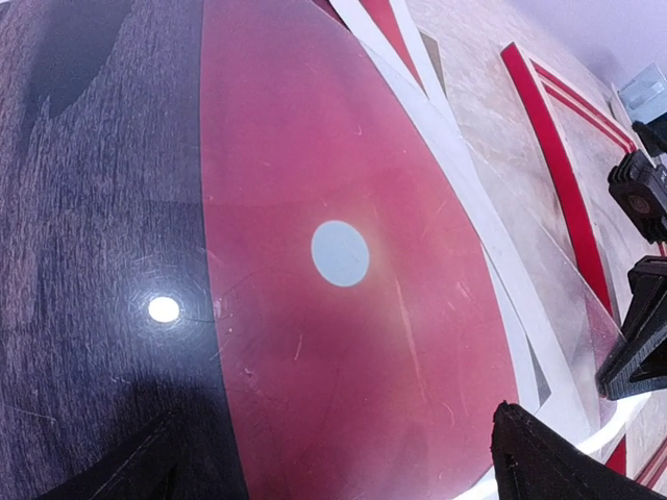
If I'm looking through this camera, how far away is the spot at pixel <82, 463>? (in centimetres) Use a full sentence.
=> The estimated depth of the spot at pixel <82, 463> from the camera is 7.9 cm.
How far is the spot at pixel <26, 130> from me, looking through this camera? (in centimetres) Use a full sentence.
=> Relative to the camera, the spot at pixel <26, 130> sits at a depth of 9.9 cm.
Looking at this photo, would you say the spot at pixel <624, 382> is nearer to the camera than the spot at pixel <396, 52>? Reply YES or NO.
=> YES.
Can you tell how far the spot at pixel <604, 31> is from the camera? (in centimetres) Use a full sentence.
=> From the look of it, the spot at pixel <604, 31> is 43.9 cm from the camera.
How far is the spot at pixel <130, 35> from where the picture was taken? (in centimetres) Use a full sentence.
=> The distance between the lens and the spot at pixel <130, 35> is 13.1 cm.
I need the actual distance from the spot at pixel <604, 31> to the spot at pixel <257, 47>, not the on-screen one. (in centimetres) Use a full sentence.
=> The distance separating the spot at pixel <604, 31> and the spot at pixel <257, 47> is roughly 64.6 cm.
